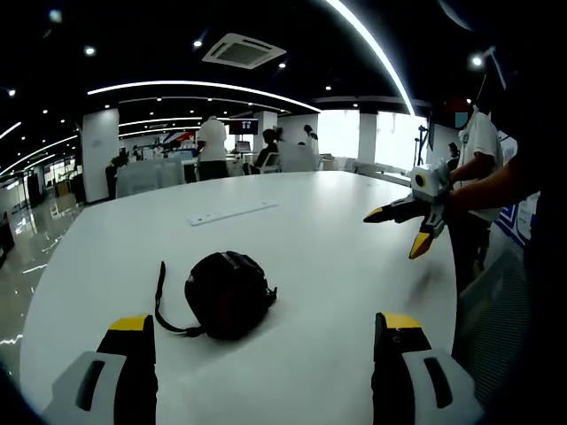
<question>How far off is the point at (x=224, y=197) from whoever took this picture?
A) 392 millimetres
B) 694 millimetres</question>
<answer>B)</answer>
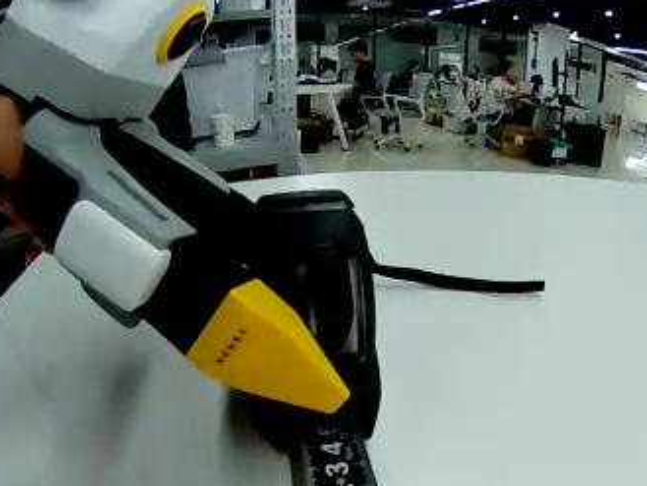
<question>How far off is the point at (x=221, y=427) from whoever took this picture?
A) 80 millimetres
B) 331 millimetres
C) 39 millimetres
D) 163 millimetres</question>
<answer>D)</answer>
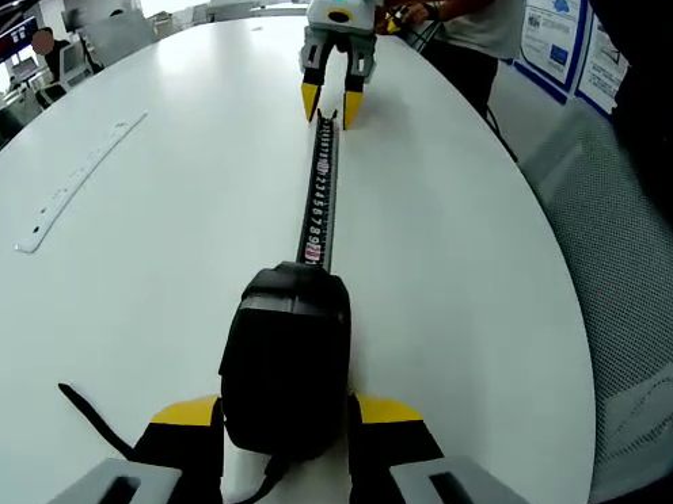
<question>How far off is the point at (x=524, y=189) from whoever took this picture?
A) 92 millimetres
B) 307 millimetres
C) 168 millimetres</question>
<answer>B)</answer>
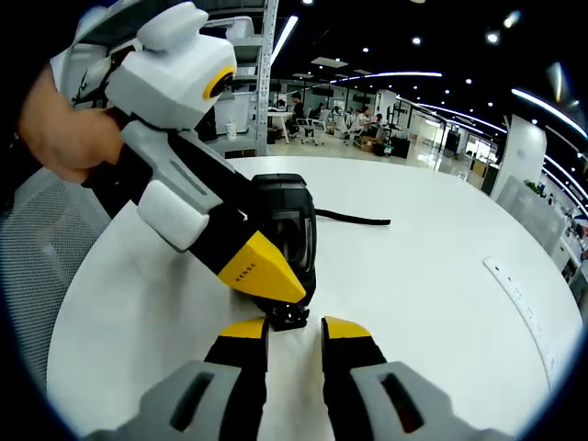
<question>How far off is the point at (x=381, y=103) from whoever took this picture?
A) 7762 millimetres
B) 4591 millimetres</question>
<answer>B)</answer>
